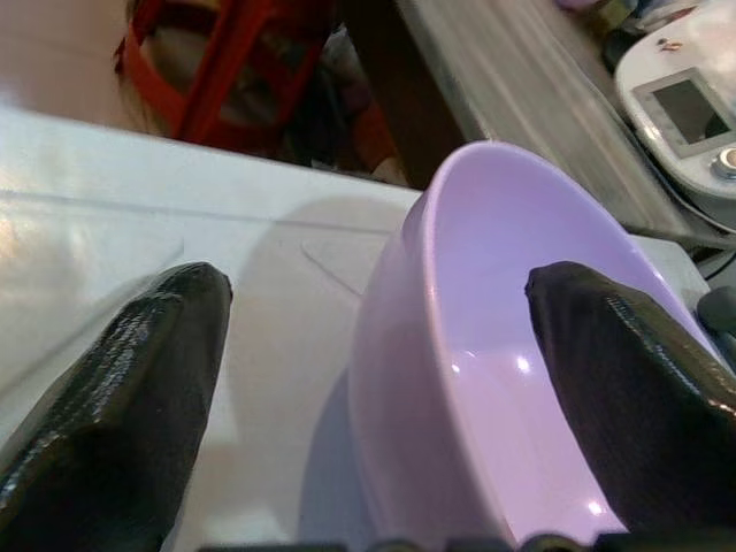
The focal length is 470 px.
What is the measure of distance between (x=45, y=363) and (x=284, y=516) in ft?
0.200

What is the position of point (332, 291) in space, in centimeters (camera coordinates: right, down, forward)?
(-1.1, 0.7, 15.2)

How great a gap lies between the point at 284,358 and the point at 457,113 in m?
0.296

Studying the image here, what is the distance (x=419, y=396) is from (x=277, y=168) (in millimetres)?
111

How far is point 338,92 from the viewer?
1.038 metres

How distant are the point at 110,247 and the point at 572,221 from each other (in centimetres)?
14.1

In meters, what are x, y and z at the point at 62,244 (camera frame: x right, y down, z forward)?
(-0.071, -0.006, 0.109)

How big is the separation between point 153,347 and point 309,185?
0.375 feet

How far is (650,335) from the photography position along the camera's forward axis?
0.068m

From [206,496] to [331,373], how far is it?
0.046 metres

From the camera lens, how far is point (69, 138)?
12.3cm

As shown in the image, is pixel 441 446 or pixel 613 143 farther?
pixel 613 143

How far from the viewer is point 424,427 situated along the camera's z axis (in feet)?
0.262

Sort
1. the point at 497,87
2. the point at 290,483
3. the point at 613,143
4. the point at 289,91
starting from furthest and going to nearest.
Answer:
the point at 289,91 → the point at 613,143 → the point at 497,87 → the point at 290,483

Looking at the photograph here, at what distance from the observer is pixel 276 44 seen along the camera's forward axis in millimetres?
881

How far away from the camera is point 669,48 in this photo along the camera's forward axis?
0.578 m

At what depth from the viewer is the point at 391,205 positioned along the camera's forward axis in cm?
19.5

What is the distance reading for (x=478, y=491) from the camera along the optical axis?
6.9 cm

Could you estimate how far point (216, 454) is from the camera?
10.5 centimetres

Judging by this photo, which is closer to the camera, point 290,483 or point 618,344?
point 618,344

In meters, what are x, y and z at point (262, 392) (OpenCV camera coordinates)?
(-0.026, 0.032, 0.119)

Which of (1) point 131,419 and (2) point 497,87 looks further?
(2) point 497,87

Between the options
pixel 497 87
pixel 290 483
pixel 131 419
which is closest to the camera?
pixel 131 419
